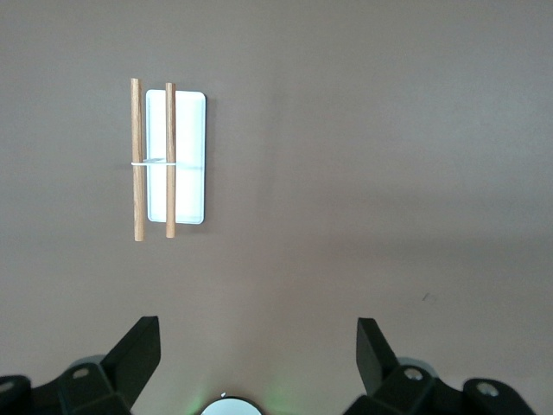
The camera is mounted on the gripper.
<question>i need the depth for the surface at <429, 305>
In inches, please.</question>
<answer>26.3 inches</answer>
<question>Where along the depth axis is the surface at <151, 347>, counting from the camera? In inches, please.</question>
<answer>5.7 inches</answer>
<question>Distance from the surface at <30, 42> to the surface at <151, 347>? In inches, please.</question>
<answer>27.2 inches</answer>
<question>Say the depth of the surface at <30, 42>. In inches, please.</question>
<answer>23.3 inches</answer>
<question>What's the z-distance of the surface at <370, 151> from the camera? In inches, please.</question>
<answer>24.2 inches</answer>
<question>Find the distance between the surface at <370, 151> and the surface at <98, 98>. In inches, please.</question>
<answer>20.0 inches</answer>
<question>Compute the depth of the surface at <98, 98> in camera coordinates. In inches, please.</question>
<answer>23.9 inches</answer>
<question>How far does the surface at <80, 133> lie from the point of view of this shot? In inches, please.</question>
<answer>24.3 inches</answer>
